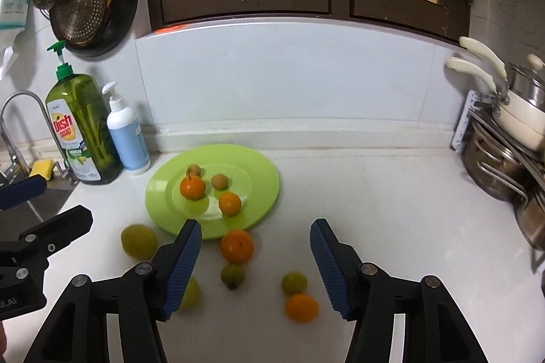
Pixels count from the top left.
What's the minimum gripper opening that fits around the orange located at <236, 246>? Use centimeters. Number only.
4.0

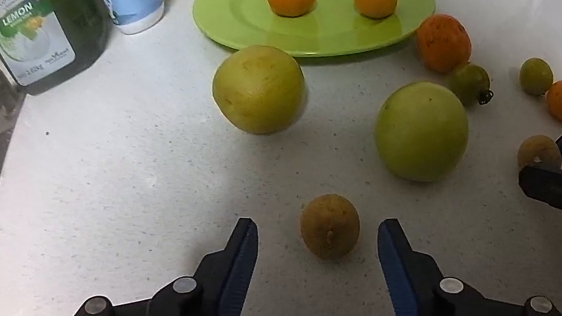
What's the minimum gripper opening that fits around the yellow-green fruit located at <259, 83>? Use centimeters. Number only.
4.8

